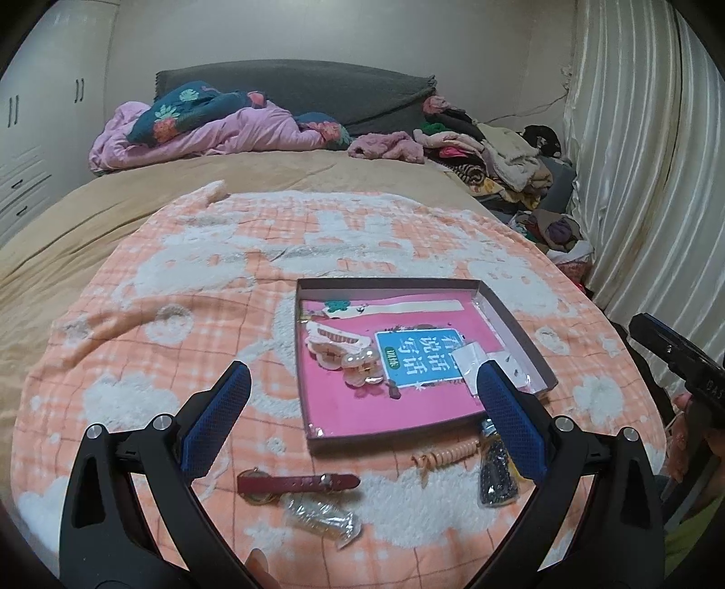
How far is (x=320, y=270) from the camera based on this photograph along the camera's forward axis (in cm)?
45.7

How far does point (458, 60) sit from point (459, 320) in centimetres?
232.0

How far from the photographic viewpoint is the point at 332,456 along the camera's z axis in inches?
8.72

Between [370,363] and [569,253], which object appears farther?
[569,253]

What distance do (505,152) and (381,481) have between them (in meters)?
1.893

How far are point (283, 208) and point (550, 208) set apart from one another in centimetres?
177.0

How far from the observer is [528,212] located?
1.530 metres

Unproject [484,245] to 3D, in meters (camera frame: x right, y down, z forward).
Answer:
(0.315, -0.111, 0.666)

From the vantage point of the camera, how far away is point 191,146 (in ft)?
3.498

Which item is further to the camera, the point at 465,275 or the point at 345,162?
the point at 345,162

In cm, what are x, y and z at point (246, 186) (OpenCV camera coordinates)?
(-36.3, -32.2, 78.6)

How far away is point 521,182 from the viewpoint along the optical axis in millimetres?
1465

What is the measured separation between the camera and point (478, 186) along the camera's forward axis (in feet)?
5.040

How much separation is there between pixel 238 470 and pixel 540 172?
6.764 ft

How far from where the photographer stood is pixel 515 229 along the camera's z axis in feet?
4.792

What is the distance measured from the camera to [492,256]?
24.37 inches

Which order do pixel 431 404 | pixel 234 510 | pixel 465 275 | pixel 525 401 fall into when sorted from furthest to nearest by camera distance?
pixel 465 275 → pixel 431 404 → pixel 234 510 → pixel 525 401

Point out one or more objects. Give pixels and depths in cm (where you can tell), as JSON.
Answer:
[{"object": "orange blanket", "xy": [181, 317], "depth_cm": 31.3}, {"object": "shallow pink-lined tray", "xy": [517, 326], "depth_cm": 36.1}, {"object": "clear bag", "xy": [324, 521]}, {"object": "maroon watch strap", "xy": [297, 484], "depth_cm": 17.0}, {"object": "peach coil tie", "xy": [447, 456]}, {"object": "purple quilt", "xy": [218, 132], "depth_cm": 110.2}]
